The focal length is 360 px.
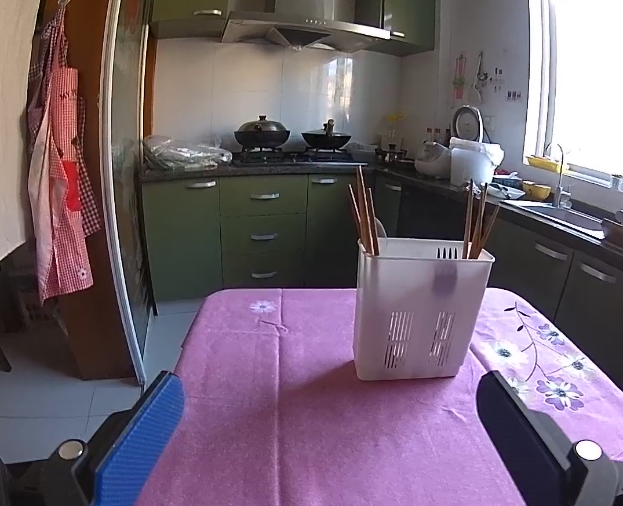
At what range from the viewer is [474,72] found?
5.865ft

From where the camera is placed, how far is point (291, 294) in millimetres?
611

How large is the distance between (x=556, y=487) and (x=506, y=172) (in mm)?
1913

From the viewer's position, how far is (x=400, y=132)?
8.014 ft

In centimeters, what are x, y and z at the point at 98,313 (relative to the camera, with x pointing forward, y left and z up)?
(119.0, 82.9, -21.8)

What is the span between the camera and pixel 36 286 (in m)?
1.547

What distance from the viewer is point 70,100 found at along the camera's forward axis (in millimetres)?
915

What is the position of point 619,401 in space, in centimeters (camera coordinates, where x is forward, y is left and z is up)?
(31.0, -41.0, -19.2)

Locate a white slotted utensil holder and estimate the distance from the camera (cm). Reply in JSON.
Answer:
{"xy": [421, 308], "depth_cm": 35.9}

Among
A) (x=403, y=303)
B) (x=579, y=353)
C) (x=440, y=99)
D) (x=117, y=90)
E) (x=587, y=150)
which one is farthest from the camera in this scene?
(x=440, y=99)

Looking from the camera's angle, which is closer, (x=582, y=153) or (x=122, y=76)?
(x=122, y=76)

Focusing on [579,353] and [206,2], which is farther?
[206,2]

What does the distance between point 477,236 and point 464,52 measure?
2.042 metres

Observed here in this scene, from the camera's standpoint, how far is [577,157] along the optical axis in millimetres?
1363

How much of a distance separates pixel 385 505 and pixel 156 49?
7.955 feet

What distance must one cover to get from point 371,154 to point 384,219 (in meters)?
0.570

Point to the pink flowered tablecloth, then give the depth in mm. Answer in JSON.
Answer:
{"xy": [309, 446], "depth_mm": 302}

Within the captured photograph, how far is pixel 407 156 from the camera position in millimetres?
2322

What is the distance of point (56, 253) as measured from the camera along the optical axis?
3.158ft
